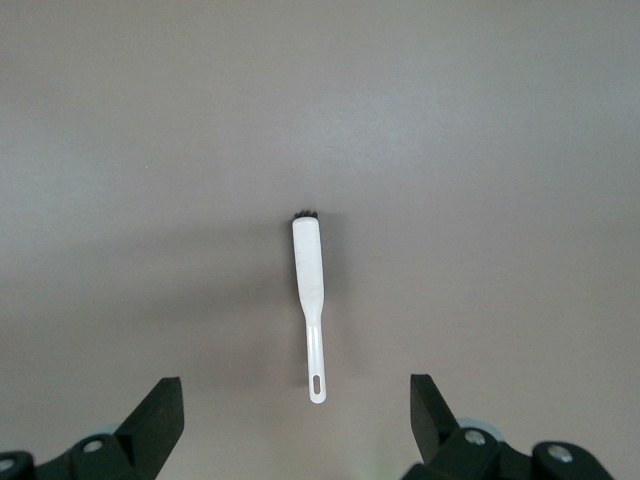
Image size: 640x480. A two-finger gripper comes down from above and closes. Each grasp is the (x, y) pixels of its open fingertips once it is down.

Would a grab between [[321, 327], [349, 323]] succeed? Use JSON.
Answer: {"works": false, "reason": "finger_hits_object"}

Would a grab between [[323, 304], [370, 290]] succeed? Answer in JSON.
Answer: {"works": false, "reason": "finger_hits_object"}

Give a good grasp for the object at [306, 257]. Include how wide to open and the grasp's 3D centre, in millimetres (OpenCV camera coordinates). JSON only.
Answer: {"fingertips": [[295, 302], [329, 299]], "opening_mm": 55, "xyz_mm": [-16, 96, 621]}

